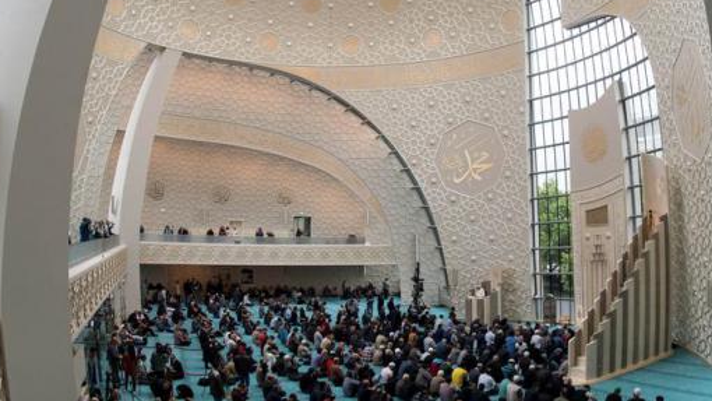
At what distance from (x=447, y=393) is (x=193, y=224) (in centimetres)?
2514

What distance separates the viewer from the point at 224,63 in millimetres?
32188

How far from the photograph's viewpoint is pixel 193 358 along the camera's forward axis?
66.3 ft

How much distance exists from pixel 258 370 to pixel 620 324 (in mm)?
9071

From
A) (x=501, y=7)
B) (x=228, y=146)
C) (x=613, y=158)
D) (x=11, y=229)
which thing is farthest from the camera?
(x=228, y=146)

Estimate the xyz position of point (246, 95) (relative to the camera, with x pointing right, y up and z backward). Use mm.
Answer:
(-5484, 5230, -35369)

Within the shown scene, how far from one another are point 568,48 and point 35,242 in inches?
996

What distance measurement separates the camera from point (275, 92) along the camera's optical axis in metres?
35.6

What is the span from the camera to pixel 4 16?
6537 millimetres

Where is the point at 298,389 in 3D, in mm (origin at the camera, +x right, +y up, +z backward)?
(-1397, -4523, -17073)

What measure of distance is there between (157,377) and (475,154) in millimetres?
20558

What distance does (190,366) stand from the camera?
62.3ft

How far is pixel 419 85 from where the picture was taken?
32729 mm

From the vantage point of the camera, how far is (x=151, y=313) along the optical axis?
2849 cm

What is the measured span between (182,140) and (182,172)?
1.73 meters

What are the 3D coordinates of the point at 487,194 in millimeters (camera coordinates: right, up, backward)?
(5770, 247, -31460)

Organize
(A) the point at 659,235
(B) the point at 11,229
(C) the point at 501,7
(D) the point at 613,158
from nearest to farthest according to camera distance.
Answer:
(B) the point at 11,229, (A) the point at 659,235, (D) the point at 613,158, (C) the point at 501,7

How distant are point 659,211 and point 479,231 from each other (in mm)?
12368

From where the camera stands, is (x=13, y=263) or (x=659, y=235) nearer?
(x=13, y=263)

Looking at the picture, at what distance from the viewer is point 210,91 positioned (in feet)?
114

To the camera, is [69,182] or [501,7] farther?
[501,7]

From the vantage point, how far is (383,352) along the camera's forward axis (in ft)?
61.4

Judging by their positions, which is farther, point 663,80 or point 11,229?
point 663,80
